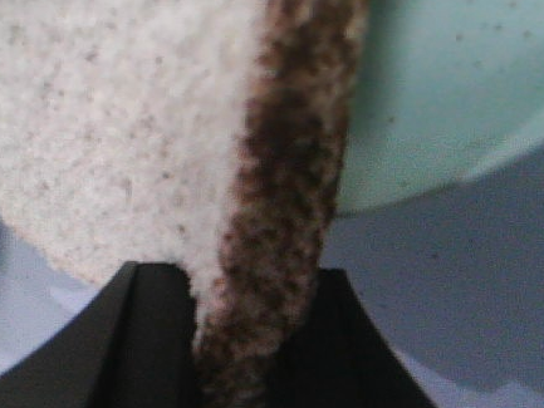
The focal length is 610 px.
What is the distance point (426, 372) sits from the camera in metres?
0.129

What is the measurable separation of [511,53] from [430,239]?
0.127ft

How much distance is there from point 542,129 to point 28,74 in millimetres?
95

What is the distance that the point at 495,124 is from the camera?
102 mm

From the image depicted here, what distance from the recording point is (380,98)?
10.9cm

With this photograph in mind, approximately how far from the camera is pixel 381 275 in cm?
12.9

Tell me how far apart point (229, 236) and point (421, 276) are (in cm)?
5.6

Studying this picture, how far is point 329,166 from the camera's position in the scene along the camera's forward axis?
0.079 meters

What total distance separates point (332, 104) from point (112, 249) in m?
0.066

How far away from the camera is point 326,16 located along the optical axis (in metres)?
0.070

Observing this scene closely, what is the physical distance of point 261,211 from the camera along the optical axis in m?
0.079

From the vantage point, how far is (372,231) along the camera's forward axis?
4.99 inches

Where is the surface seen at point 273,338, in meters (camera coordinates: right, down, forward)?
(0.000, 0.019, 0.089)

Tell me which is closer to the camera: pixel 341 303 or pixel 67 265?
pixel 341 303

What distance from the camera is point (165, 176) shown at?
0.105 m

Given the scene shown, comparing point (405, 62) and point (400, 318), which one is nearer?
point (405, 62)

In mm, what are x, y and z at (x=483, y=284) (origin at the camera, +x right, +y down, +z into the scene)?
(38, 15, 116)

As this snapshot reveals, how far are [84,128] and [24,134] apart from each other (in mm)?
22

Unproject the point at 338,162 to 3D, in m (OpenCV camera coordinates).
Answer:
(0.009, -0.005, 0.080)

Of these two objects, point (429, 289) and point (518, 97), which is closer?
point (518, 97)

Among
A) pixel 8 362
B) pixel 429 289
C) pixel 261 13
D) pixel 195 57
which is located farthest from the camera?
pixel 8 362

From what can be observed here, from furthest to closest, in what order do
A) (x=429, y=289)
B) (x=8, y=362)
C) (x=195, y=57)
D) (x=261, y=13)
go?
(x=8, y=362) > (x=429, y=289) > (x=195, y=57) > (x=261, y=13)

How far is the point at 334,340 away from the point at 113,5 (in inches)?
2.51
